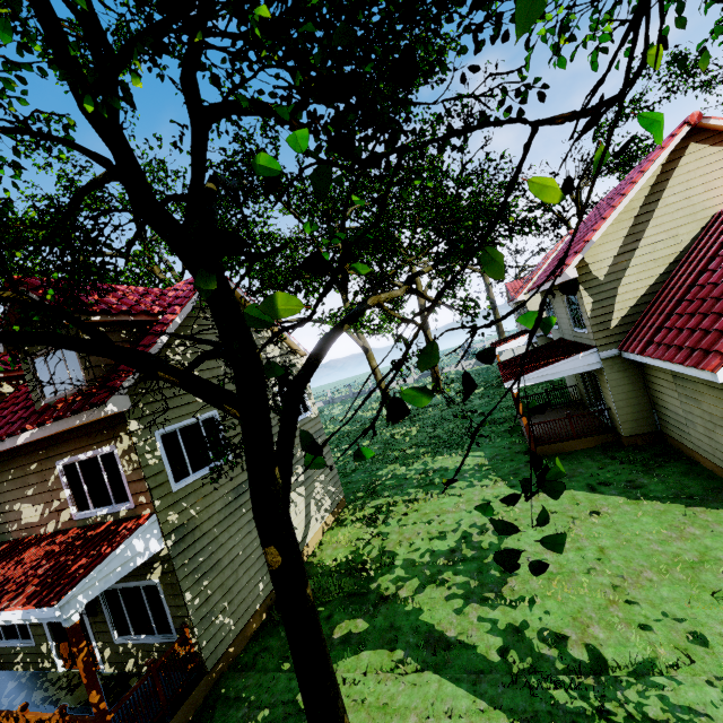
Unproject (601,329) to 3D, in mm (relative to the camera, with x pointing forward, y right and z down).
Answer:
(12273, 8150, -1093)

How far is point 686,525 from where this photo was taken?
312 inches

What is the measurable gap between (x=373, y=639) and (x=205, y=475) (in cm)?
525

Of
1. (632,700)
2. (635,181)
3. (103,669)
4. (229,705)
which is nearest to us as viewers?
(632,700)

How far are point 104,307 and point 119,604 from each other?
22.0 ft

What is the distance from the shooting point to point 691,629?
5.76 meters

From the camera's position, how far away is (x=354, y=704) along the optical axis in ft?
20.5

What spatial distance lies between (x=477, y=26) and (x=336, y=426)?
32003 millimetres

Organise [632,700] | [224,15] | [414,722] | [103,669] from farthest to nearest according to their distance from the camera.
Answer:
[103,669] > [414,722] > [632,700] > [224,15]

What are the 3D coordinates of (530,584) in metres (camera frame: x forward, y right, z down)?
(7.71, 3.60, 4.76)

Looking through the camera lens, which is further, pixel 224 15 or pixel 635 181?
pixel 635 181

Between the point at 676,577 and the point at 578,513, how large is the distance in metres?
2.85

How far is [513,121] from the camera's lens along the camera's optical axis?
119 cm

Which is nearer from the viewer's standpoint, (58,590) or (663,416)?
(58,590)

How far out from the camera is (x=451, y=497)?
12.8 metres

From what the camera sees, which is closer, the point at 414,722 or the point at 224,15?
the point at 224,15

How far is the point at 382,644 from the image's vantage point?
7355mm

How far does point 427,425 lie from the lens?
23.7 m

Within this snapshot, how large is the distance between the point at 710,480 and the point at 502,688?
7.87 metres

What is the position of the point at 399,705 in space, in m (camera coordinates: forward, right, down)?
(5.98, 0.63, 5.69)

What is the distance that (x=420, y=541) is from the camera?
10.6 meters

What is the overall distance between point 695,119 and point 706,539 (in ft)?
38.0

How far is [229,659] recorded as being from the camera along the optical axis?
8.10m
